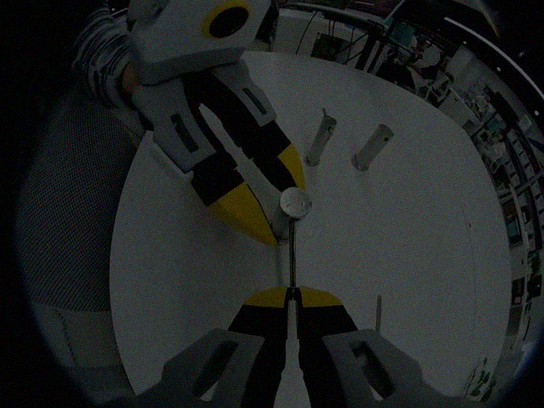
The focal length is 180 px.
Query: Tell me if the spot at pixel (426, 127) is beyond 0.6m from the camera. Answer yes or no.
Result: no
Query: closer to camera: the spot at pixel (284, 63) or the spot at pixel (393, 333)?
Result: spot at pixel (393, 333)
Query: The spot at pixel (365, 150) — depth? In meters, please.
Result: 0.189
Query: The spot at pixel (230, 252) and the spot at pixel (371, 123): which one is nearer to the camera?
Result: spot at pixel (230, 252)
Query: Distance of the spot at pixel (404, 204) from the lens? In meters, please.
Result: 0.202
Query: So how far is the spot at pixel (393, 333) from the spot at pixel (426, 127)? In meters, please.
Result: 0.468
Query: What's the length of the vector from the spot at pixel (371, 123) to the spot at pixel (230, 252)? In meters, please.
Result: 0.294
